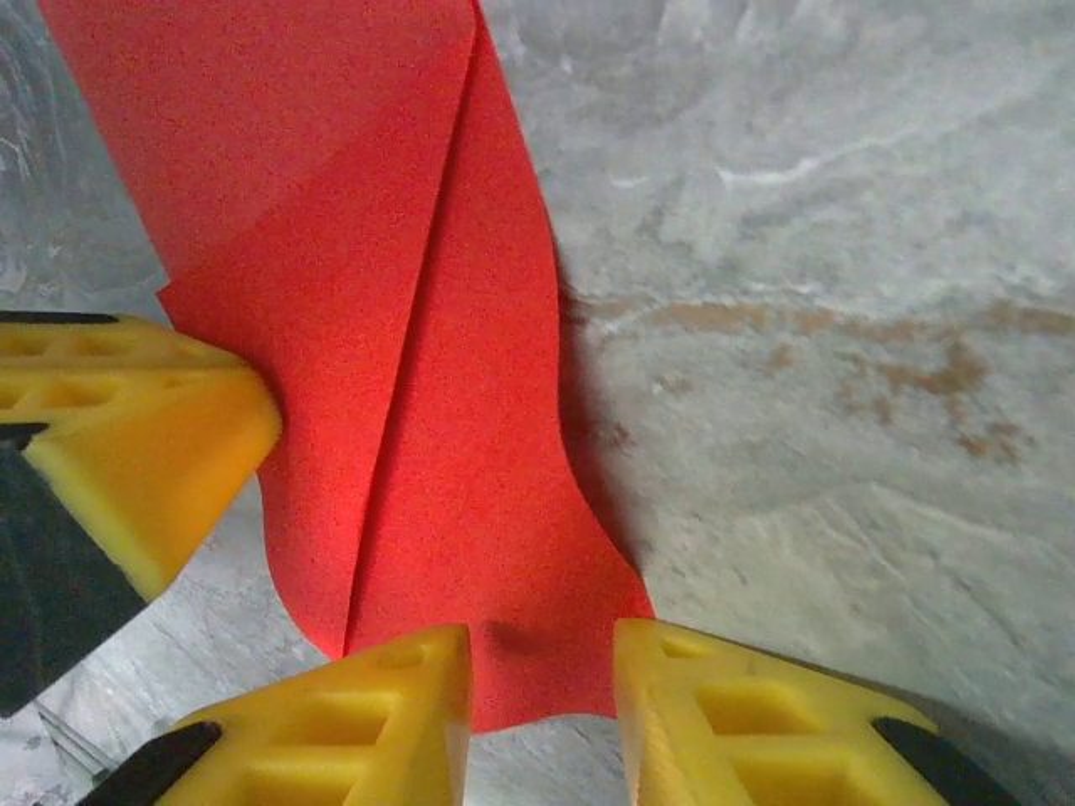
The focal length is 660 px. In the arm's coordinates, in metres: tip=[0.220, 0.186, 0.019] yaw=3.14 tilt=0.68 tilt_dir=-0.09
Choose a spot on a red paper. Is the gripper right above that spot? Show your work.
Red paper: pixel (378, 272)
Where the gripper would land: (569, 630)
Gap right in the picture ≈ -0.033 m
Gap up in the picture ≈ 0.051 m
Picture right, in the arm's axes = (cos(yaw), sin(yaw)) = (cos(3.14), sin(3.14)) = (-1.000, 0.002)
Picture up, in the arm's axes = (-sin(yaw), cos(yaw)) = (-0.002, -1.000)
Move = gap right × picture right + gap up × picture up = -0.033 × (-1.000, 0.002) + 0.051 × (-0.002, -1.000) = (0.033, -0.051) m
New position = tip + move = (0.220, 0.186) + (0.033, -0.051) = (0.253, 0.135) m
Length of the move = √(0.033² + (-0.051)²) = 0.061 m
Lined up (within 0.02 m)? 0.061 ≥ 0.02, so no
